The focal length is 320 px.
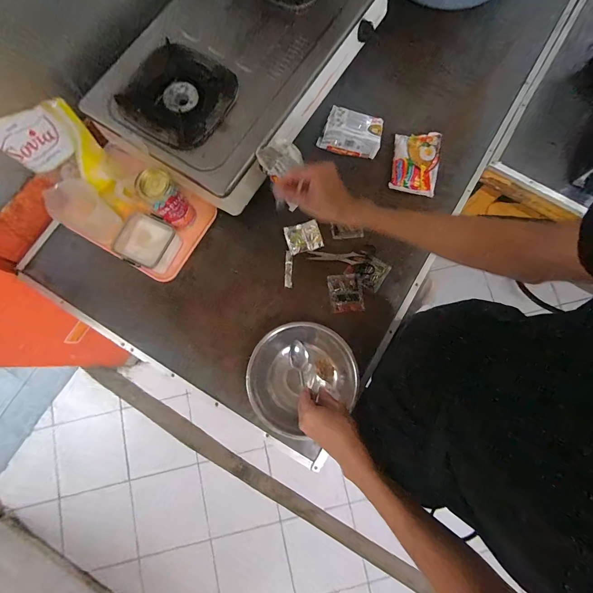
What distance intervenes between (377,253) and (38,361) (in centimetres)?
100.9

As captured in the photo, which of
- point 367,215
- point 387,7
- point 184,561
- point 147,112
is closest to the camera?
point 367,215

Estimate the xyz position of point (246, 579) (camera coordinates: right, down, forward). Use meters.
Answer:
(-0.208, 1.177, 1.316)

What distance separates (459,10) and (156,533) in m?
2.126

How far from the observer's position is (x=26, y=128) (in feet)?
1.724

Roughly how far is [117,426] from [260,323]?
45.53 inches

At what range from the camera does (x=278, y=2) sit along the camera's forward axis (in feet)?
2.404

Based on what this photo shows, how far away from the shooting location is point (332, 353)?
669 mm

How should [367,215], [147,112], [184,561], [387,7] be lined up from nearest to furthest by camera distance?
[367,215] < [147,112] < [387,7] < [184,561]

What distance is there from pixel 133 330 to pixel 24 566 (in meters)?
1.340

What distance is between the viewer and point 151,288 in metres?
0.703

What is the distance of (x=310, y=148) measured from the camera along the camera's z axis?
0.754m

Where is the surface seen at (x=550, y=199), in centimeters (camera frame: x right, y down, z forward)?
(61.9, -23.7, 77.2)

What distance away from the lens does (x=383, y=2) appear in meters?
0.795

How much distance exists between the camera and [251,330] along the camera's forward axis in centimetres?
70.0

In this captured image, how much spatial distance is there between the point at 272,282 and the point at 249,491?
3.637ft

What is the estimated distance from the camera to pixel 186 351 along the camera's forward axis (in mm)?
686

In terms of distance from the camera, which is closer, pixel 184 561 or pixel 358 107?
pixel 358 107

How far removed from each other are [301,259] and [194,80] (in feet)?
1.449

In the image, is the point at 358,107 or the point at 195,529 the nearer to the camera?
the point at 358,107

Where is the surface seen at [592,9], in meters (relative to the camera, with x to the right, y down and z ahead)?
(0.815, -0.790, 0.871)

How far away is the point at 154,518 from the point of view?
1366 millimetres
